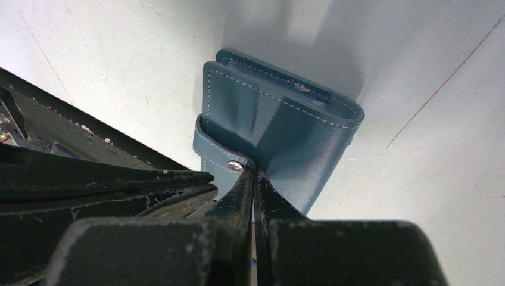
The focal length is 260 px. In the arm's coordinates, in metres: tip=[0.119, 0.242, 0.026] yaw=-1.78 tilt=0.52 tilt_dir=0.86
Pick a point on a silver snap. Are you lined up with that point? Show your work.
Silver snap: pixel (236, 166)
Spot straight below the gripper: (264, 158)
Error right in the image ~ -0.009 m
Error up in the image ~ 0.005 m, after correcting for the viewing angle (in raw pixels, the point is below the landing spot)
Image right, in the arm's axes = (cos(yaw), sin(yaw)) = (cos(-1.78), sin(-1.78)) = (-0.208, -0.978)
Image up, in the arm's axes = (-sin(yaw), cos(yaw)) = (0.978, -0.208)
Move = error right * image right + error up * image up = -0.009 * (-0.208, -0.978) + 0.005 * (0.978, -0.208) = (0.007, 0.008) m
New position = tip + move = (0.119, 0.242) + (0.007, 0.008) = (0.126, 0.250) m
Length of the move = sqrt(0.007**2 + 0.008**2) = 0.011 m
Lined up (within 0.02 m)? 0.011 < 0.02, so yes
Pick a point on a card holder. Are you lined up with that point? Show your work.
Card holder: pixel (277, 123)
Spot straight below the gripper: (264, 158)
Error right in the image ~ 0.014 m
Error up in the image ~ 0.040 m
Image right, in the arm's axes = (cos(yaw), sin(yaw)) = (cos(-1.78), sin(-1.78)) = (-0.208, -0.978)
Image up, in the arm's axes = (-sin(yaw), cos(yaw)) = (0.978, -0.208)
Move = error right * image right + error up * image up = 0.014 * (-0.208, -0.978) + 0.040 * (0.978, -0.208) = (0.036, -0.022) m
New position = tip + move = (0.119, 0.242) + (0.036, -0.022) = (0.155, 0.220) m
Length of the move = sqrt(0.036**2 + (-0.022)**2) = 0.042 m
Lined up (within 0.02 m)? 0.042 >= 0.02, so no
